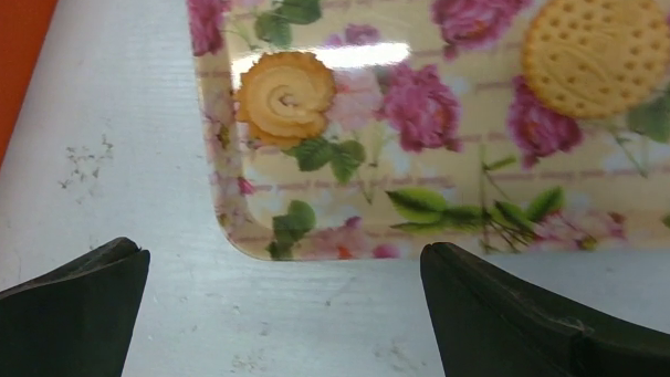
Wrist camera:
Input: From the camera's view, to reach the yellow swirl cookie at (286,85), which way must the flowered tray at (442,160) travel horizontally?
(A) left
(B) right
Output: (A) left
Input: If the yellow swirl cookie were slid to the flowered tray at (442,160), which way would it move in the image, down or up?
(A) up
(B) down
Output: (B) down
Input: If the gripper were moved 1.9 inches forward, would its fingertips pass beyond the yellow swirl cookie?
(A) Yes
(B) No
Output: (B) No
